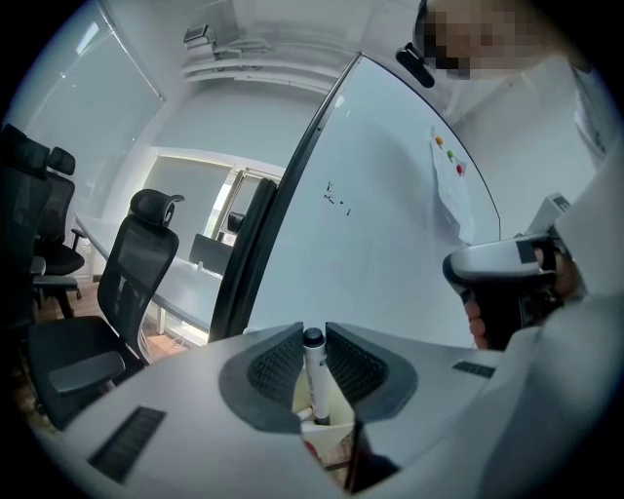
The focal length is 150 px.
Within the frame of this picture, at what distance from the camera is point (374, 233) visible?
204 millimetres

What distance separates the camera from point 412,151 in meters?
0.234

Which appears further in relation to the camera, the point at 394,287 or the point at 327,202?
the point at 394,287

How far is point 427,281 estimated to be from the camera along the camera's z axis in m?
0.242

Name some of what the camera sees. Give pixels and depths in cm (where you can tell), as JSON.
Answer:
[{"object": "white marker box", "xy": [330, 435]}, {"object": "black cap", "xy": [313, 337], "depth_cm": 9.7}]

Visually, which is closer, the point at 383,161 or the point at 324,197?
the point at 324,197

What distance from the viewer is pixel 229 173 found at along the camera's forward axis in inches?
48.89

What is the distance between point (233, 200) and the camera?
49.17 inches

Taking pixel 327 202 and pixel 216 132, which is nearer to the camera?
pixel 327 202

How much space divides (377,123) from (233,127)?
1602mm

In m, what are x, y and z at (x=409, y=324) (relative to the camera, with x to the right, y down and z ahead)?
(0.182, 0.138, 0.231)

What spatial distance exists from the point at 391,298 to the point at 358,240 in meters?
0.115

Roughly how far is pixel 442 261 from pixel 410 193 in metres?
0.168

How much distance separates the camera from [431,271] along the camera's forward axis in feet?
0.806

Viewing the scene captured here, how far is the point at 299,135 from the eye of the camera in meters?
1.161

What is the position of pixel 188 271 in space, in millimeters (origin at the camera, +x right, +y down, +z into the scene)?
(-924, 155, 907)

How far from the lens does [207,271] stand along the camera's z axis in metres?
0.950

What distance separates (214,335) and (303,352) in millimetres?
115
